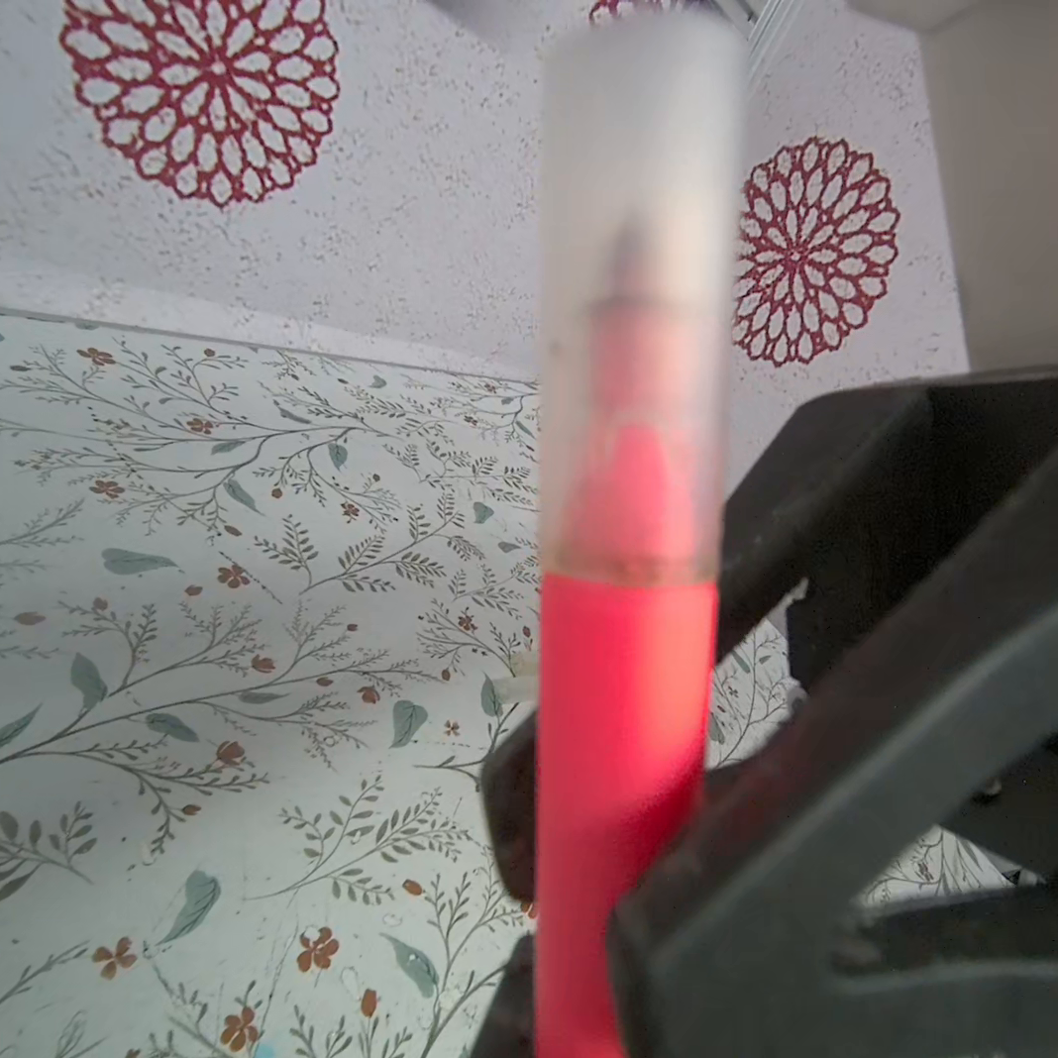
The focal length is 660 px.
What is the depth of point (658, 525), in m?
0.053
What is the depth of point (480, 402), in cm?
69.6
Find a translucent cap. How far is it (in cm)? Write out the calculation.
Pixel: (639, 204)
Edge pixels: (543, 293), (727, 301)
Apparent span = √((727 - 543)² + (301 - 293)²) = 184 px
Real span ≈ 1.4 cm
Depth = focal length × real span / apparent span = 660 × 1.4 / 184 = 5.0 cm
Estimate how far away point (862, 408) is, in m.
0.100
